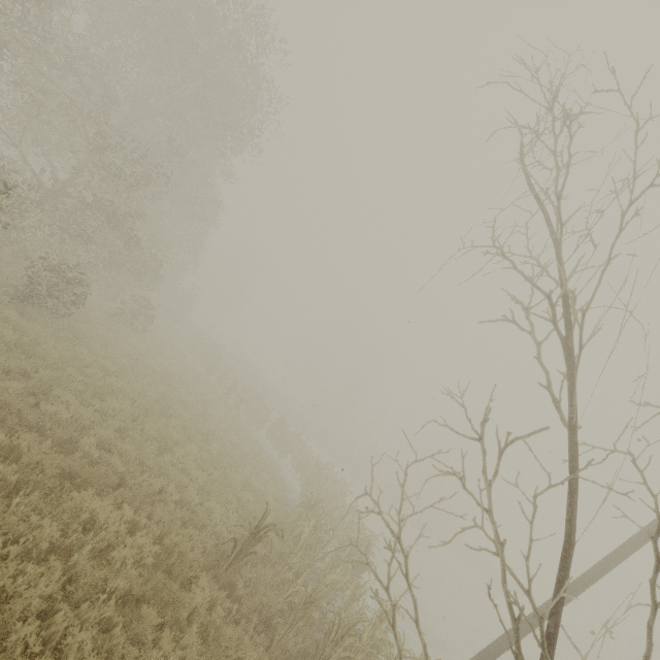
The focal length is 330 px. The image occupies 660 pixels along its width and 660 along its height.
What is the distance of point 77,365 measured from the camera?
10.5 meters

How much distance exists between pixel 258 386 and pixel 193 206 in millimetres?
18696

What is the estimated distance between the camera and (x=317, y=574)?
9.95 m

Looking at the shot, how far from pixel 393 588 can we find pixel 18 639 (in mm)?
16140

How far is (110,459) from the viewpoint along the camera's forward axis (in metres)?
8.02

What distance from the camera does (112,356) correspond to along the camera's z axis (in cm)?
1389

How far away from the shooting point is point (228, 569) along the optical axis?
23.5 feet

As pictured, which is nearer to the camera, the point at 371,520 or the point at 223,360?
the point at 371,520

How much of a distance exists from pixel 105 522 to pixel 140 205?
1394 centimetres

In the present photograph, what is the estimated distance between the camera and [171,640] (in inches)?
216

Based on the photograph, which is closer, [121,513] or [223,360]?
[121,513]

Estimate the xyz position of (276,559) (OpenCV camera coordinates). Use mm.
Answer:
(-1446, 6247, 8984)

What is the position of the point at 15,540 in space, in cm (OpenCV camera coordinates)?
(-483, 324, 507)

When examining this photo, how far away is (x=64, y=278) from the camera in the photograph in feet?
42.0

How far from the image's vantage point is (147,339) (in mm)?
20562

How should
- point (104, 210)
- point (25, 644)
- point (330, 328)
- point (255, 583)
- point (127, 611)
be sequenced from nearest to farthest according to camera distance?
1. point (25, 644)
2. point (127, 611)
3. point (255, 583)
4. point (104, 210)
5. point (330, 328)

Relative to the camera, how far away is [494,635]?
21.9 meters

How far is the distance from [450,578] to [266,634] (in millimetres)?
26762

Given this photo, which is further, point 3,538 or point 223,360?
point 223,360

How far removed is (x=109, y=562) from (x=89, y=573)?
1133 millimetres

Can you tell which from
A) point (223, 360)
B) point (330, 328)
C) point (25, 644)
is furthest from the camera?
point (330, 328)
